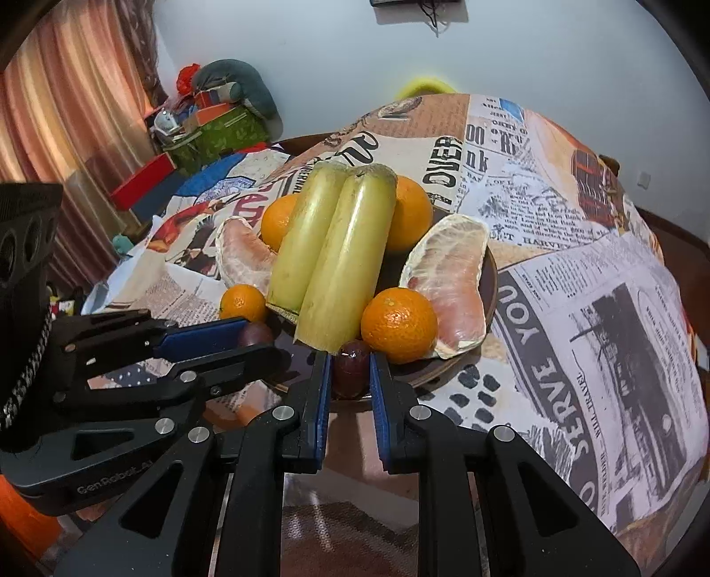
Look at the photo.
[request] Looking at this photo, what's the depth of the spot at pixel (301, 412)? Answer in cm. Roughly is fine.
[reply] 8 cm from the camera.
[request] Could you check if the spot at pixel (149, 374) is closer to the camera than 14 cm? True or false?
[reply] False
[request] Distance of the spot at pixel (402, 505) from the lens? Answer in cm. Roughly is fine.
[reply] Around 10 cm.
[request] Which has the larger distance to the camera, the spot at pixel (372, 69) or the spot at pixel (423, 135)?
[reply] The spot at pixel (372, 69), by depth.
[request] Please identify which of the spot at pixel (359, 315) and the spot at pixel (151, 121) is nearest the camera.
[reply] The spot at pixel (359, 315) sits closer.
[request] Based on this photo, what's the distance between the spot at pixel (359, 315) and the spot at pixel (151, 121)? Answer in cm. Roughly is fine.
[reply] 203 cm
